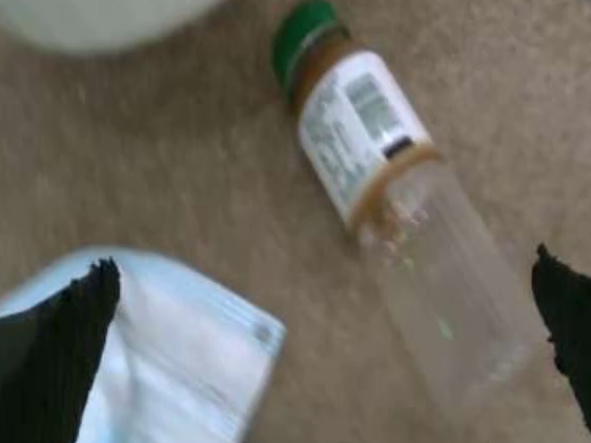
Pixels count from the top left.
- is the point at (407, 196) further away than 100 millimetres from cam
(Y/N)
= Y
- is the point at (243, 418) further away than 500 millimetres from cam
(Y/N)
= N
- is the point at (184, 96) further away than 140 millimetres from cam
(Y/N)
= Y
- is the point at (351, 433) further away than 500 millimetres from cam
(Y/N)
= N
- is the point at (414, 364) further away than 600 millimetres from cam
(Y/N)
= N
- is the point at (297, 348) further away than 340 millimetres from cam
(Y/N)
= N
